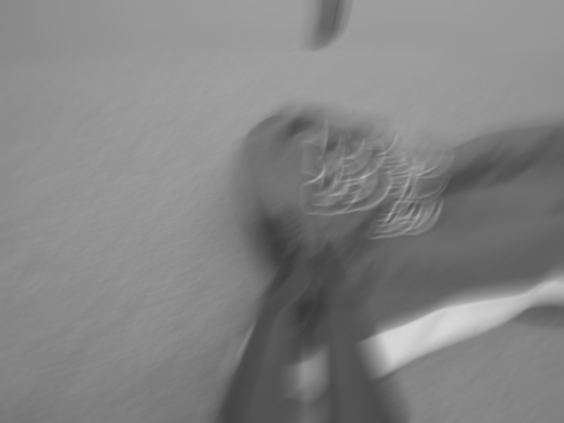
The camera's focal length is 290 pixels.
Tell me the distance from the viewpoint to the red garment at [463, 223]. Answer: Its depth is about 12.8 cm.
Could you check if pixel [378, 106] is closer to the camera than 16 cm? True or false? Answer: False
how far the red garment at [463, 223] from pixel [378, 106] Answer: I'd say 13.9 cm.
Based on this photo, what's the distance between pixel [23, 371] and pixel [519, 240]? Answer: 21.1 cm
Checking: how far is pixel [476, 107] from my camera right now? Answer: It's 24.7 cm away.
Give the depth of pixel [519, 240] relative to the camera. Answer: The camera is 11.7 cm from pixel [519, 240].
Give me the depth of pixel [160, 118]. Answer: Roughly 20.5 cm from the viewpoint.
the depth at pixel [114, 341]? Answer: The camera is 12.0 cm from pixel [114, 341].
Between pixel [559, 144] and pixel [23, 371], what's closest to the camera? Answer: The closer one is pixel [23, 371].
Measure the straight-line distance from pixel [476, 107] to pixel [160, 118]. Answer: I get 26.4 cm.
